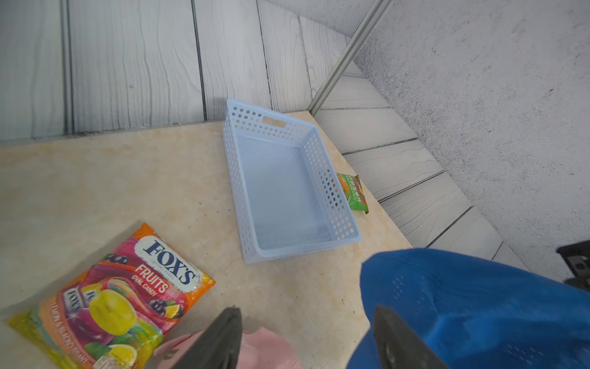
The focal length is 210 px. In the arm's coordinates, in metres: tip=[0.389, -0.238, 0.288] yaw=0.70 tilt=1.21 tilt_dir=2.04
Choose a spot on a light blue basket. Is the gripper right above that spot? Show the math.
Light blue basket: pixel (293, 214)
Where the gripper would land: (195, 352)
Gap right in the image ≈ 0.139 m
Gap up in the image ≈ 0.248 m
Image right, in the arm's axes = (cos(yaw), sin(yaw)) = (cos(0.70), sin(0.70)) = (0.765, 0.644)
Image up, in the arm's axes = (-sin(yaw), cos(yaw)) = (-0.644, 0.765)
Move = gap right * image right + gap up * image up = 0.139 * (0.765, 0.644) + 0.248 * (-0.644, 0.765) = (-0.053, 0.279) m
New position = tip + move = (0.389, -0.238) + (-0.053, 0.279) = (0.336, 0.041) m
Distance to move = sqrt((-0.053)^2 + 0.279^2) = 0.284 m
Lined up (within 0.02 m)? 0.284 >= 0.02, so no
